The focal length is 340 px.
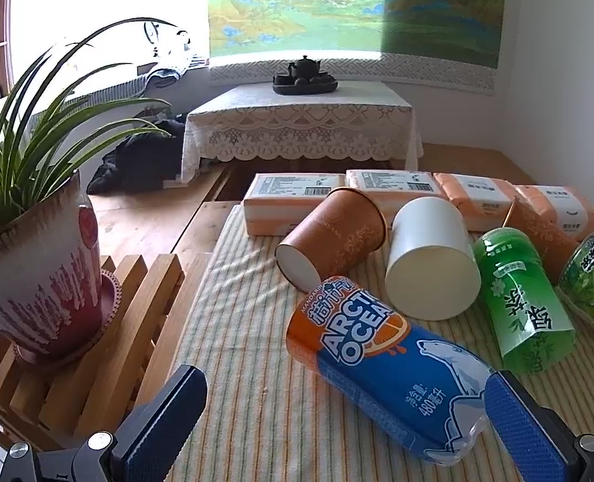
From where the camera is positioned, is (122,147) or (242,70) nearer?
(122,147)

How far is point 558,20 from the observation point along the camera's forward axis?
891 mm

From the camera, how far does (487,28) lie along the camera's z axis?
1267mm

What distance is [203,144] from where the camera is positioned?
3.499 feet

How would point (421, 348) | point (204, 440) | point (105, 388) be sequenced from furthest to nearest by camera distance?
point (105, 388), point (204, 440), point (421, 348)

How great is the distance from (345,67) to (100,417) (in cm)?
167.4

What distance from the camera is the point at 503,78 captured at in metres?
1.40

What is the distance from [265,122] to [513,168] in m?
1.23

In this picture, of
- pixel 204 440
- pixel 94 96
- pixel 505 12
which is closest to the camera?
pixel 204 440

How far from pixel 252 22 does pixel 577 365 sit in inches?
69.10

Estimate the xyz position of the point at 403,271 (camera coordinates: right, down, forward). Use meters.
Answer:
(0.080, 0.022, 0.243)

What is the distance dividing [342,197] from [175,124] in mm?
1184

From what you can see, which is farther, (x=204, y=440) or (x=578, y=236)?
(x=578, y=236)

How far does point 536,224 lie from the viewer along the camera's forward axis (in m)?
0.27

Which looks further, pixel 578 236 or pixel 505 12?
pixel 505 12

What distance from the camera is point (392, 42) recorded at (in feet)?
4.61

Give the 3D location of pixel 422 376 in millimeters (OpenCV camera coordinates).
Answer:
(61, 67, 149)

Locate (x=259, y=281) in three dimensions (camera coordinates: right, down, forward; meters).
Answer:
(-0.036, 0.038, 0.317)

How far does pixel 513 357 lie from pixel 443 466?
0.09 metres

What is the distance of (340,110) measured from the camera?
96.9 centimetres

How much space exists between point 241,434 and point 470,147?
1.89m

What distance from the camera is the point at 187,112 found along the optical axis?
1.66 m

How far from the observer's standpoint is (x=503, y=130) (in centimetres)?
154.4
